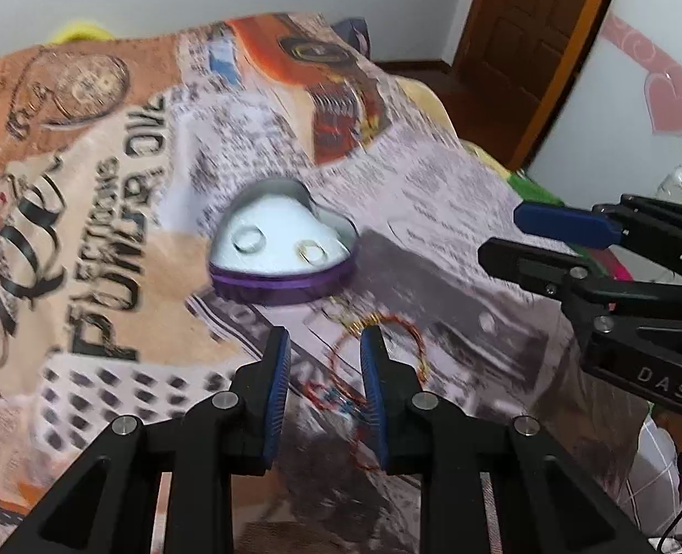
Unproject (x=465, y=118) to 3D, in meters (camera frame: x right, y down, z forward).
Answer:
(0.690, -0.849, 1.611)

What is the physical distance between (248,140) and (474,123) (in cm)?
168.4

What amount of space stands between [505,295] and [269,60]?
55.5 centimetres

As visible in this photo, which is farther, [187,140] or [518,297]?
[187,140]

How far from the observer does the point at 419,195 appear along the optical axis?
297mm

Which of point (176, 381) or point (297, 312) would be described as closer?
point (176, 381)

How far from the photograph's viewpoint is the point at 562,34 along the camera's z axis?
109.0cm

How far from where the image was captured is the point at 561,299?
10.6 cm

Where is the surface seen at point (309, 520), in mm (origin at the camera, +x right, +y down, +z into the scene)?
(-12, 108, 121)

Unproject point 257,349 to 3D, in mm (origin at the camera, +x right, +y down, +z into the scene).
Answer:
(-49, 43, 193)

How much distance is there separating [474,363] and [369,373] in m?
0.136

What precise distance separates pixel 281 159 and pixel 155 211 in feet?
0.419

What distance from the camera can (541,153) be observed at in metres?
1.077

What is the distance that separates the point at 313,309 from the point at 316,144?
7.14 inches

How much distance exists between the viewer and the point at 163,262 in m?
0.214

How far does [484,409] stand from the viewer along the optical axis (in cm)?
18.0

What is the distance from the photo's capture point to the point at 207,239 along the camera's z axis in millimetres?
246

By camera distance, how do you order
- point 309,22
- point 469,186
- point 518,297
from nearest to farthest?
point 518,297
point 469,186
point 309,22

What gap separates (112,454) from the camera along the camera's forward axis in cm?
5.3

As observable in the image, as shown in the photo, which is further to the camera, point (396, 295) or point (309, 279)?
point (396, 295)

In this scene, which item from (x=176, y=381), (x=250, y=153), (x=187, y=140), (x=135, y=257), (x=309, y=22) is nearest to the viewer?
(x=176, y=381)

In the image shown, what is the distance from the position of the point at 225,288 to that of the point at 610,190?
4.048 feet

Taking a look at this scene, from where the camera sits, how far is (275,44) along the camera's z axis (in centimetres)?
53.4
